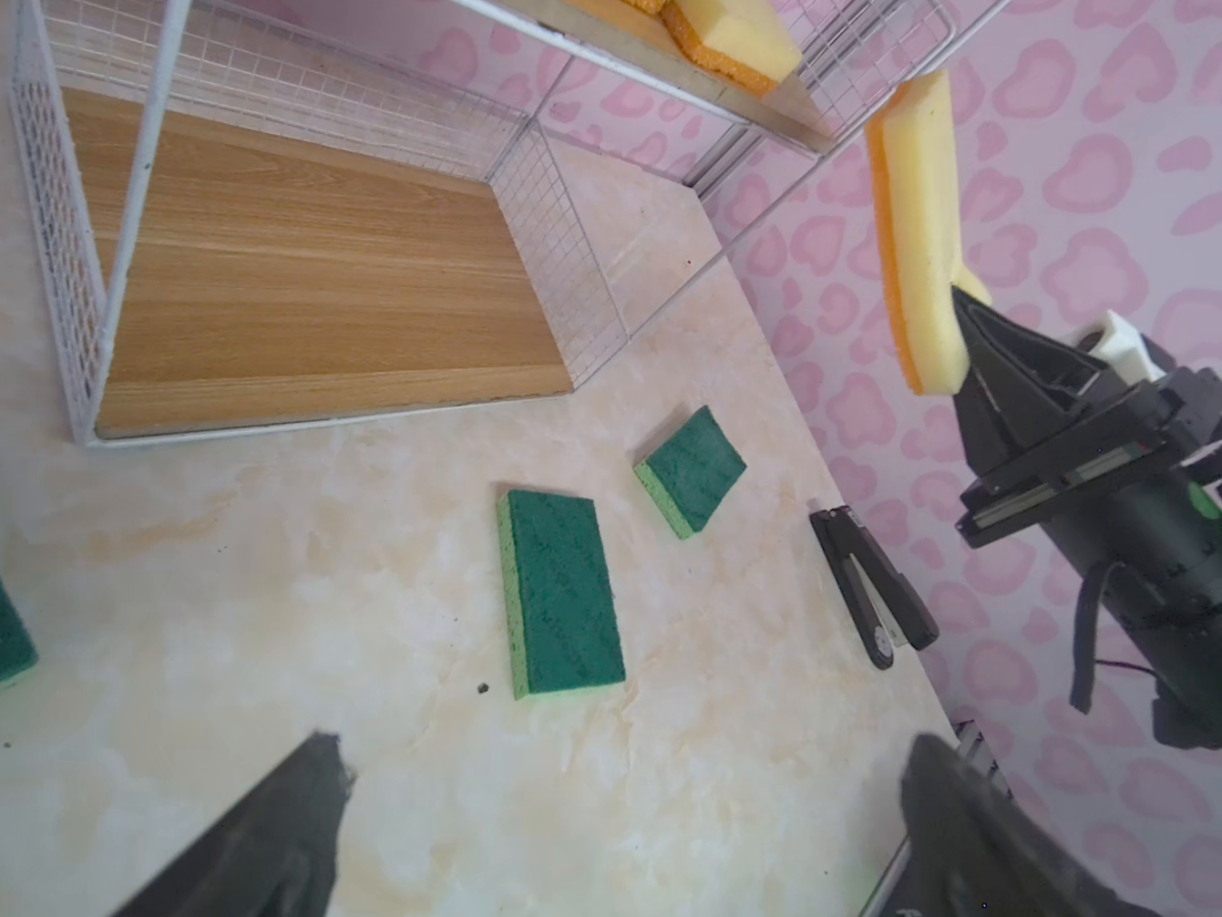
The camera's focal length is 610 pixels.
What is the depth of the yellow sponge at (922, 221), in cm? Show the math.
Real size ≈ 12.0 cm
Opposite edges: (897, 90), (956, 390)
Apparent size = √((956 − 897)² + (390 − 90)²) = 306 px
Distance from the camera = focal length × real size / apparent size = 610 × 12.0 / 306 = 23.9 cm
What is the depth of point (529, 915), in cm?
30.4
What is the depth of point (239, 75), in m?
0.417
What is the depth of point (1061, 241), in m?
0.627
